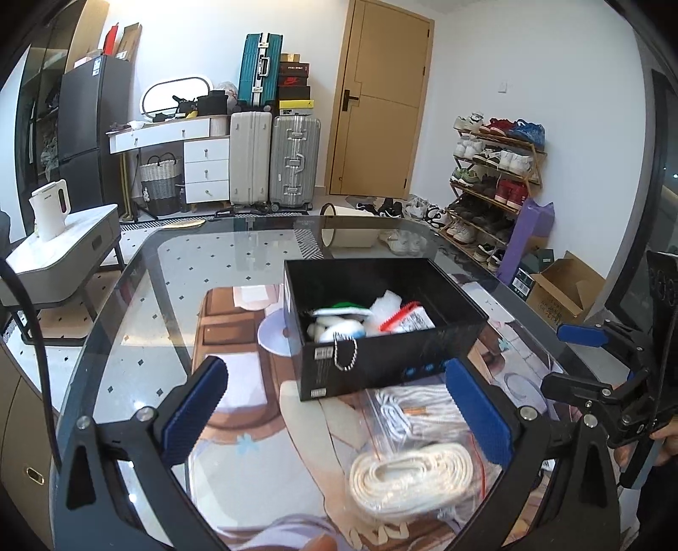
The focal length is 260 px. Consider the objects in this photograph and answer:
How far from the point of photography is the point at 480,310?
0.744 feet

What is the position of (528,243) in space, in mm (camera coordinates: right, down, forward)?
(1079, -220, 1177)

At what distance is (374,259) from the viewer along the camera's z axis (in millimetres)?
288

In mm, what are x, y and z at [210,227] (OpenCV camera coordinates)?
(-280, -120, 518)

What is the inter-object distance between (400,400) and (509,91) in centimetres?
216.2

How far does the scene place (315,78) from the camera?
1.761m

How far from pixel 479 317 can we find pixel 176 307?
0.352 meters

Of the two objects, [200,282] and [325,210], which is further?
[325,210]

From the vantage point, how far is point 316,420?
0.637 ft

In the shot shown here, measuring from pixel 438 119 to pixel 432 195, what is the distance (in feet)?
2.589

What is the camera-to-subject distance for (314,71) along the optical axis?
1721mm

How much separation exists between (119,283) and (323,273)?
1.082 ft

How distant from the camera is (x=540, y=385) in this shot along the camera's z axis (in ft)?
0.766

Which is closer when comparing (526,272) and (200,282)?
(200,282)

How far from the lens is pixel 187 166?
1526 mm

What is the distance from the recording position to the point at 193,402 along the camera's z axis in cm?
7.3

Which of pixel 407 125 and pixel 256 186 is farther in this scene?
pixel 407 125

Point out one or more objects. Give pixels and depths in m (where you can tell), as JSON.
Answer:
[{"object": "flat white webbing roll", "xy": [407, 479], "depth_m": 0.129}, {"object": "bead chain", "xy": [345, 352]}]
